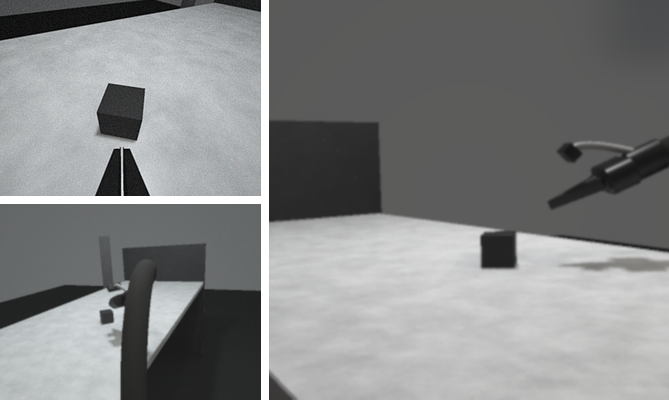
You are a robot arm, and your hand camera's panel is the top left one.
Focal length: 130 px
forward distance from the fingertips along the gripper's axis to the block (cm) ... 8
